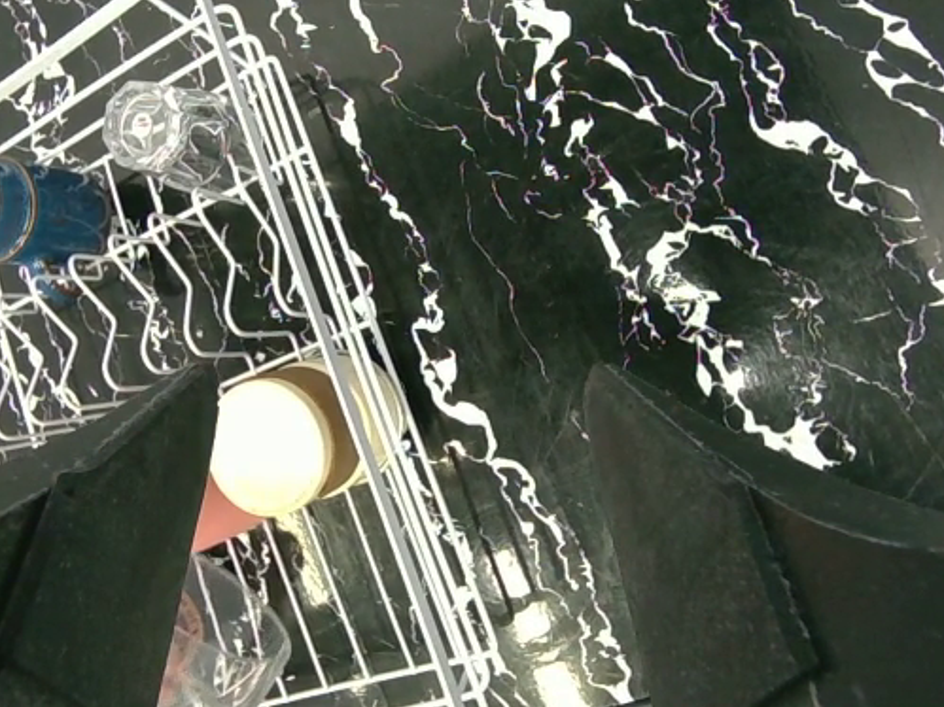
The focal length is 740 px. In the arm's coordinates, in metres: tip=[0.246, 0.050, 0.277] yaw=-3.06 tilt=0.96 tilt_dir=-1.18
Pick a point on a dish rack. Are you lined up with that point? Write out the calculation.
Dish rack: pixel (243, 278)
Going straight down, the gripper lands at: (603, 336)
Offset right in the picture ≈ -0.224 m
Offset up in the picture ≈ 0.034 m
Picture right, in the arm's axes = (cos(yaw), sin(yaw)) = (cos(-3.06), sin(-3.06)) = (-0.997, -0.082)
Picture up, in the arm's axes = (-sin(yaw), cos(yaw)) = (0.082, -0.997)
Move = offset right × picture right + offset up × picture up = -0.224 × (-0.997, -0.082) + 0.034 × (0.082, -0.997) = (0.226, -0.016) m
Goal = tip + move = (0.246, 0.050) + (0.226, -0.016) = (0.472, 0.034) m
Distance to move = √(0.226² + (-0.016)²) = 0.227 m
Lined up (within 0.02 m)? 0.227 ≥ 0.02, so no
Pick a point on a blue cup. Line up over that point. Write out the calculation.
Blue cup: pixel (8, 212)
Going straight down, the gripper lands at: (603, 336)
Offset right in the picture ≈ -0.311 m
Offset up in the picture ≈ 0.071 m
Picture right, in the arm's axes = (cos(yaw), sin(yaw)) = (cos(-3.06), sin(-3.06)) = (-0.997, -0.082)
Picture up, in the arm's axes = (-sin(yaw), cos(yaw)) = (0.082, -0.997)
Move = offset right × picture right + offset up × picture up = -0.311 × (-0.997, -0.082) + 0.071 × (0.082, -0.997) = (0.316, -0.045) m
Goal = tip + move = (0.246, 0.050) + (0.316, -0.045) = (0.562, 0.005) m
Distance to move = √(0.316² + (-0.045)²) = 0.319 m
Lined up already (within 0.02 m)? 0.319 ≥ 0.02, so no
